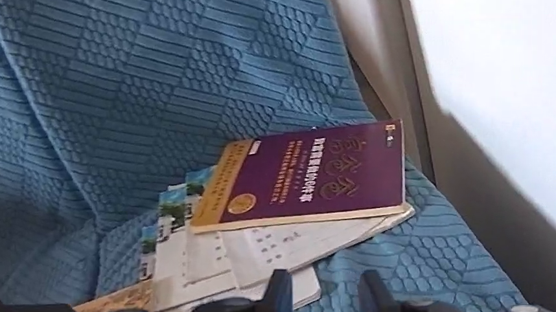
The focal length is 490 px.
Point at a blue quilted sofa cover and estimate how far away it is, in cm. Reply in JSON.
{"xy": [49, 30], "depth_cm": 42.9}
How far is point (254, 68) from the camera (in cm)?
49.3
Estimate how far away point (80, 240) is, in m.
0.543
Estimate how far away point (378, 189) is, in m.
0.459
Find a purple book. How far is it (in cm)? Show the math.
Position in the image: (348, 170)
Edge pixels: (206, 184), (403, 166)
Size in pixels = √((403 − 206)² + (184 − 166)²) = 198 px
Real size ≈ 21.4 cm
Depth = focal length × real size ÷ size in pixels = 490 × 21.4 ÷ 198 = 53.0 cm
